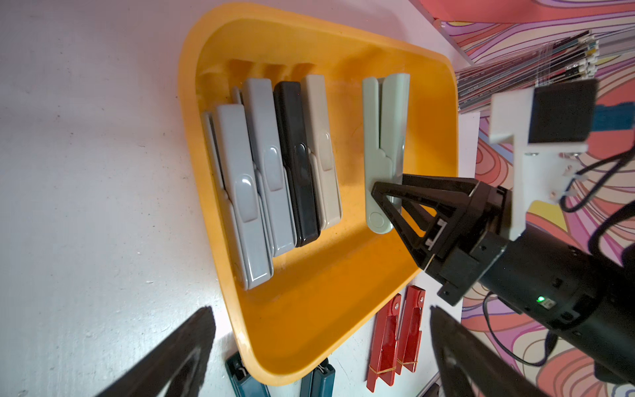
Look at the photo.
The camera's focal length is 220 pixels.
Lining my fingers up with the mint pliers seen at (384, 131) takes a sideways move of 6 centimetres to the right.
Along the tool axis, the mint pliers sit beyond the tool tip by 15 centimetres.
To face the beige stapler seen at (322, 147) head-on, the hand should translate 1 centimetre to the right and 3 centimetres up.
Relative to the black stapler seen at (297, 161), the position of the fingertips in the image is lower.
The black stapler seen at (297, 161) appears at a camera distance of 19 centimetres.
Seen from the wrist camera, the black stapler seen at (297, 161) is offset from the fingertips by 2 centimetres to the left.
